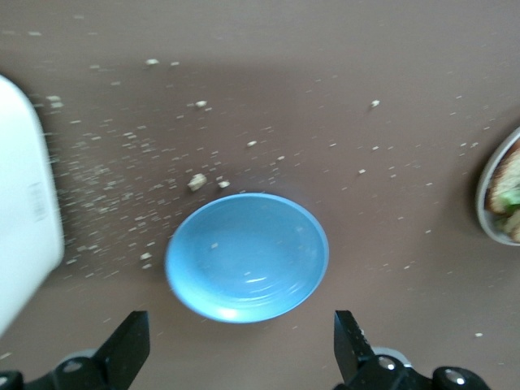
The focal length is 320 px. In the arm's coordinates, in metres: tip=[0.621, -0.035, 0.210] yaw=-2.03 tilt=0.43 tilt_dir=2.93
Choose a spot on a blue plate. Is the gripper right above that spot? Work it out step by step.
Blue plate: at (248, 256)
Where the gripper would land: (231, 163)
Gap right in the picture ~ 0.013 m
Gap up in the picture ~ -0.128 m
Picture right, in the arm's axes = (cos(yaw), sin(yaw)) = (cos(-2.03), sin(-2.03)) = (-0.443, -0.896)
Picture up, in the arm's axes = (-sin(yaw), cos(yaw)) = (0.896, -0.443)
Move = gap right * picture right + gap up * picture up = 0.013 * (-0.443, -0.896) + (-0.128) * (0.896, -0.443) = (-0.120, 0.045) m
New position = tip + move = (0.621, -0.035) + (-0.120, 0.045) = (0.501, 0.010) m
Distance to move = sqrt((-0.120)**2 + 0.045**2) = 0.128 m
Lined up (within 0.02 m)? 0.128 >= 0.02, so no
